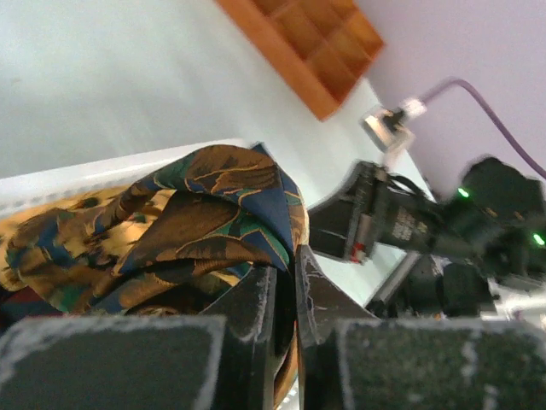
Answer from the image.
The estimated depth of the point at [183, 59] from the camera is 501 mm.
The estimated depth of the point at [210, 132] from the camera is 490 mm.
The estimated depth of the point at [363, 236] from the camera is 354 mm.
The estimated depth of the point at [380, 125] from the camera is 357 mm.
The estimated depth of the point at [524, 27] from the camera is 598 mm.
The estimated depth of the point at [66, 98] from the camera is 398 mm.
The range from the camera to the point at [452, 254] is 353 mm.
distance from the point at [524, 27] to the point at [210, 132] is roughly 563 mm
